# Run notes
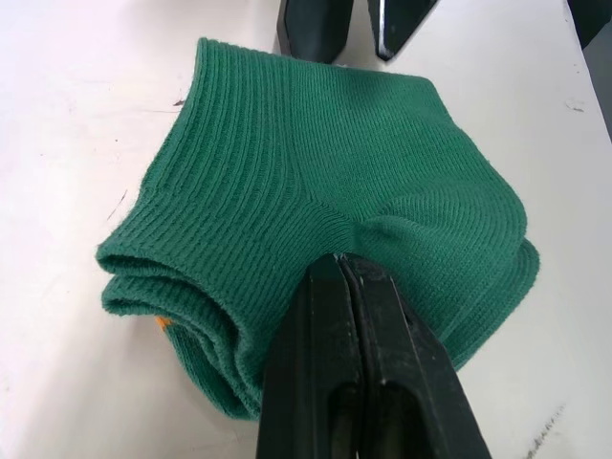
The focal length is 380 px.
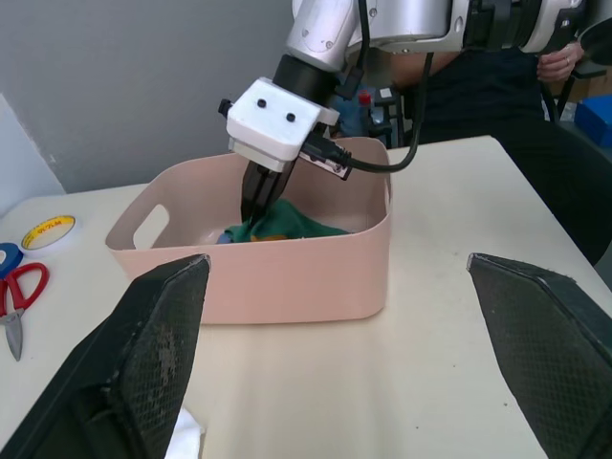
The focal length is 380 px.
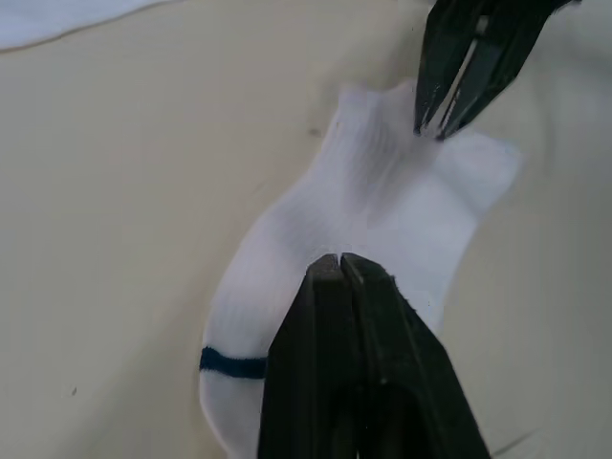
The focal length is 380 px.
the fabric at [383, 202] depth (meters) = 0.139
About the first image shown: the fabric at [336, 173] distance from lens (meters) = 0.112
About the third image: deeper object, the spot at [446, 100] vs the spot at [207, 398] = spot at [446, 100]
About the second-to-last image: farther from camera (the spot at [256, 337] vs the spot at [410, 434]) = spot at [256, 337]
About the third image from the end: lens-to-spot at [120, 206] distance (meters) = 0.125
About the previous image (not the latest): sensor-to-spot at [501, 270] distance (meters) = 0.087
